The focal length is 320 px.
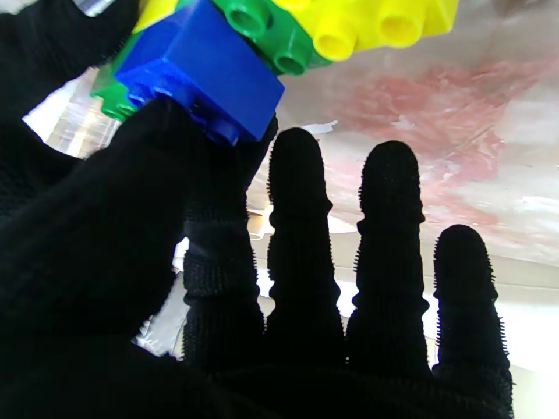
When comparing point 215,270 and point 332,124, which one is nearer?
point 215,270

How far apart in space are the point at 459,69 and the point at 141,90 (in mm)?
98

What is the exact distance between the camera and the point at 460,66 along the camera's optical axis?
9.9 centimetres

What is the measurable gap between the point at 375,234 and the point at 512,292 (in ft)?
1.145

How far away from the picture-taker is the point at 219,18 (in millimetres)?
81

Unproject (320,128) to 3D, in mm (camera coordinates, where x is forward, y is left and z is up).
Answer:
(175, -23, 45)

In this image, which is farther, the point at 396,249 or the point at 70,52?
the point at 396,249

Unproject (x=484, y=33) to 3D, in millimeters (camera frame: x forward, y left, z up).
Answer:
(84, -56, 48)

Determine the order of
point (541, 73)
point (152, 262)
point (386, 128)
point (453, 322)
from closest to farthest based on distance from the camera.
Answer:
1. point (152, 262)
2. point (541, 73)
3. point (453, 322)
4. point (386, 128)

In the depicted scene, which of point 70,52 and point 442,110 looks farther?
point 442,110

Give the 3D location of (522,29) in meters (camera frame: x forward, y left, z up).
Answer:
(0.079, -0.063, 0.047)

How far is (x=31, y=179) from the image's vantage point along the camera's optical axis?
10.9 cm

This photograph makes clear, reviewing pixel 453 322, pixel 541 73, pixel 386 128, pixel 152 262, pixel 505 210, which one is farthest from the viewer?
pixel 505 210

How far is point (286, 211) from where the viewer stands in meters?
0.123

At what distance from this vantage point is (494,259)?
37.8 cm

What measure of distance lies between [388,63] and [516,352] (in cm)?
42.9

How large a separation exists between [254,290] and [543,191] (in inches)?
6.58

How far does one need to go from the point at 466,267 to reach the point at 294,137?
87 mm

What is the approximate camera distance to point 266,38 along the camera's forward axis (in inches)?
3.24

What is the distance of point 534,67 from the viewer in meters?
0.089

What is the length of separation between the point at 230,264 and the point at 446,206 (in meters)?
0.197

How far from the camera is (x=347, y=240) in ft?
1.714

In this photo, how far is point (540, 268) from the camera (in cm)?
34.9
